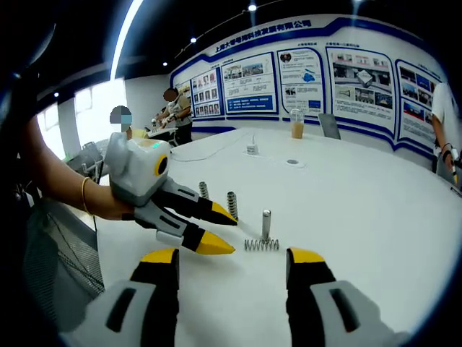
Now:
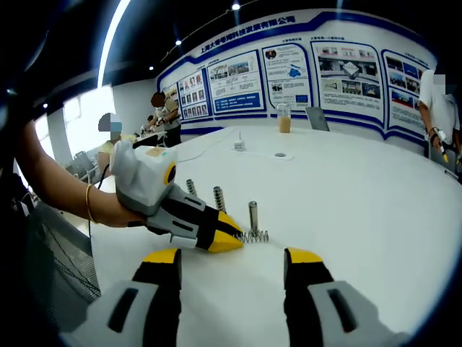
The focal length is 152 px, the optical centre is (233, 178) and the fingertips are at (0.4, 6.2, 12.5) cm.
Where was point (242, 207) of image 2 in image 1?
[255, 215]
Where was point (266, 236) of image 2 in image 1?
[276, 244]
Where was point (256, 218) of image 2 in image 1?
[269, 227]
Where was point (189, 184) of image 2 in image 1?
[202, 187]
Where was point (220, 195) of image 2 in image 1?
[234, 201]
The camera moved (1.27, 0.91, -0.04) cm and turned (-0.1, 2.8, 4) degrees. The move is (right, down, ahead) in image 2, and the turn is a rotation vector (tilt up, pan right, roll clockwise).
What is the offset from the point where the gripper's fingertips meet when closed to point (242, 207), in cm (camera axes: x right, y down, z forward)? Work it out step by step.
Match in image 1: (255, 215)
Lens distortion: small
Corrected for the turn = (255, 215) rotated by (0.1, -2.8, -4) degrees = (250, 213)
Disparity in x = 250 − 242 = 8 px, too small to triangulate
Depth by eye ≈ 28.6 cm
Right of the camera = (x − centre x) × depth ÷ focal length = (242 − 233) × 28.6 ÷ 152 = 1.7 cm
Down from the camera = (y − centre y) × depth ÷ focal length = (207 − 178) × 28.6 ÷ 152 = 5.5 cm
Offset = (right, down, depth) − fingertips = (1.7, 5.5, 28.6) − (0.4, 6.2, 12.5) = (1.3, -0.7, 16.1) cm
Would closing now pinch that exact spot? no
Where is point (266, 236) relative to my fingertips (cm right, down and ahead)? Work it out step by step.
Match in image 1: (276, 244)
Lens distortion: small
Corrected for the turn = (276, 244) rotated by (0.1, -2.8, -4) degrees = (272, 240)
Disparity in x = 272 − 266 = 6 px, too small to triangulate
Depth by eye ≈ 20.9 cm
Right of the camera ≈ 4.7 cm
Down from the camera ≈ 8.4 cm
Offset = (right, down, depth) − fingertips = (4.7, 8.4, 20.9) − (0.4, 6.2, 12.5) = (4.3, 2.2, 8.4) cm
Would closing now pinch that exact spot? no
